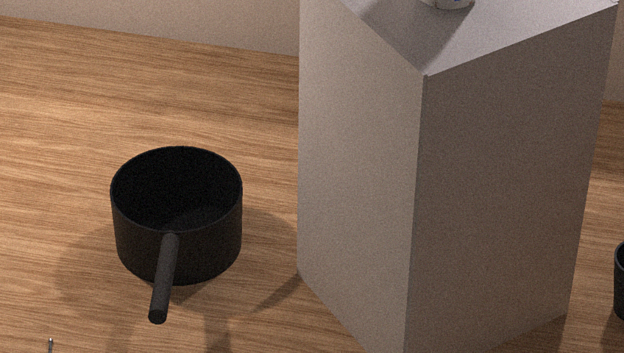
Q1. Need to know the nearer one: pixel <539, 134> or pixel <23, 149>.
A1. pixel <539, 134>

Q2. Could you estimate how far the pot at <176, 204> is from the camera? Round it.
A2. 221 centimetres

Q3. camera to pixel <32, 240> distance pls
Round it.
A3. 216 centimetres

Q4. Estimate the distance that separates pixel <196, 150> and the pot at <176, 204>. Round it.
A4. 9 centimetres

Q5. Depth estimate for pixel <196, 150>, please. Round it.
A5. 216 centimetres

